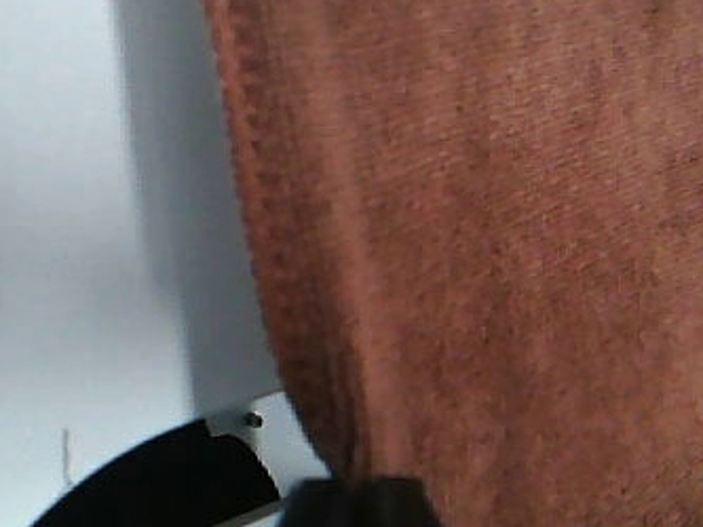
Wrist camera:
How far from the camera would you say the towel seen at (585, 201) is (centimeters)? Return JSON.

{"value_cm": 18.8}

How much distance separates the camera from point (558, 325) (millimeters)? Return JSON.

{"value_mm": 182}

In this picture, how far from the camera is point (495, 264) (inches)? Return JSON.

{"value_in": 6.8}

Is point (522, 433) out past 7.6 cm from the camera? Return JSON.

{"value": true}

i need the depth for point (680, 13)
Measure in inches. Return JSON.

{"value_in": 8.0}

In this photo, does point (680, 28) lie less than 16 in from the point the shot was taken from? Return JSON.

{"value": true}

